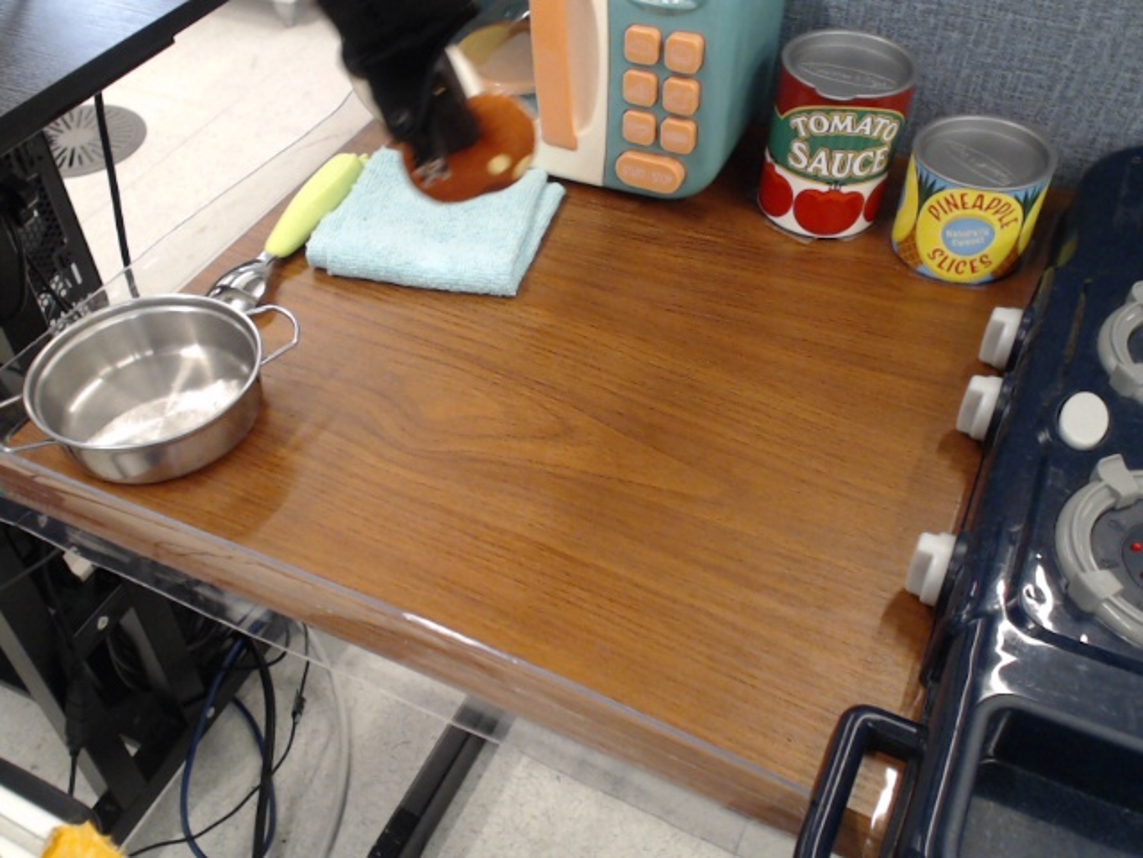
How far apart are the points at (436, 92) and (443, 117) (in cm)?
1.4
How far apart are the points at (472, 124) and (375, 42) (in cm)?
5.2
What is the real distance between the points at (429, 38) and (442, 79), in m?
0.017
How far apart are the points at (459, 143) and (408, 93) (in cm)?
6.5
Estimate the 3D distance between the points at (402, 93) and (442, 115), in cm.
3.5
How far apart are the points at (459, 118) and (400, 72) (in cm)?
5.0
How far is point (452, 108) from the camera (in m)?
0.398
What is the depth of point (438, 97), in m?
0.391
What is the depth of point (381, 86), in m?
0.370
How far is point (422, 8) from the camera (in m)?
0.363
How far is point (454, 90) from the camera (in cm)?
39.1
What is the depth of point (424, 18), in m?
0.367
